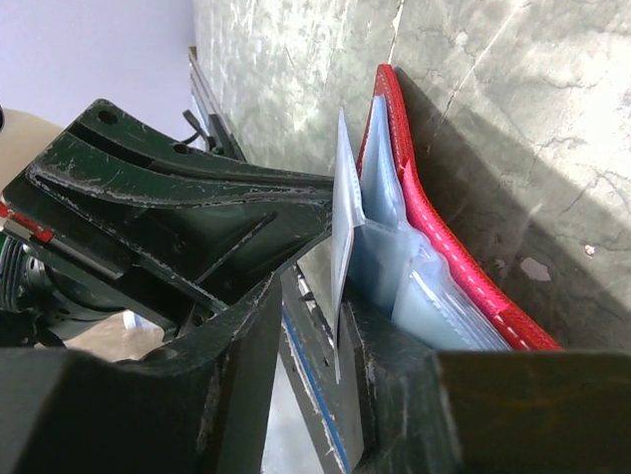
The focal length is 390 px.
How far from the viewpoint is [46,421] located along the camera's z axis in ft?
0.102

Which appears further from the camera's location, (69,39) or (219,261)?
(69,39)

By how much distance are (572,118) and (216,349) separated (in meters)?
0.089

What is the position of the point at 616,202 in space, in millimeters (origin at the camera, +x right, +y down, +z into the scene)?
(60, -7, 76)

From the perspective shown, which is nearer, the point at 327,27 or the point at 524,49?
the point at 524,49

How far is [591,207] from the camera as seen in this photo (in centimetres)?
8.1

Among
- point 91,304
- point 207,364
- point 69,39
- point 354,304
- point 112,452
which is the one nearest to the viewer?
point 112,452

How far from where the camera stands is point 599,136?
0.253 ft

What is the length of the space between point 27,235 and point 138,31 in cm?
54.1

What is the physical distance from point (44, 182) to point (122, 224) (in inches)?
1.18

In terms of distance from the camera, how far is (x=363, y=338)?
8.5cm

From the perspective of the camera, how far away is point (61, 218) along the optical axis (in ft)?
0.483

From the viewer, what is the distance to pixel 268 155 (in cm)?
30.7

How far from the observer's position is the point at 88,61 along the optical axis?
1.871 feet

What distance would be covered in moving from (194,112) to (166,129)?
0.062 meters

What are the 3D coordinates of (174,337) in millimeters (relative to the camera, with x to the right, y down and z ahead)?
(-63, 45, 177)

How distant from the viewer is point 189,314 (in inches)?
7.12

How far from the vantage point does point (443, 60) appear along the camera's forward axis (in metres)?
0.114

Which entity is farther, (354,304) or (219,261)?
(219,261)

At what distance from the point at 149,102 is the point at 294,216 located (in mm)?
583

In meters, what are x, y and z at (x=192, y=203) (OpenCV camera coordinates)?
(-0.048, -0.013, 0.153)

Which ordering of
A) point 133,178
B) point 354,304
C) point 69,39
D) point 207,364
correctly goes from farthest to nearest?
point 69,39, point 133,178, point 354,304, point 207,364

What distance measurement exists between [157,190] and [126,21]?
0.538 m
